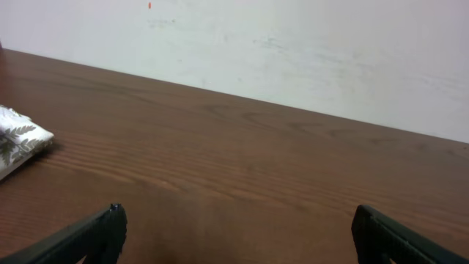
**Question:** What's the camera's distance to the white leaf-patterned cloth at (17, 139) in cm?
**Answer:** 27 centimeters

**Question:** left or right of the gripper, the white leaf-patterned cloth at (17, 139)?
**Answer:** Left

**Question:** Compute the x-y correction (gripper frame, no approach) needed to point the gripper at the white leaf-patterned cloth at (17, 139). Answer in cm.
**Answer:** Left by 25 centimeters / down by 5 centimeters

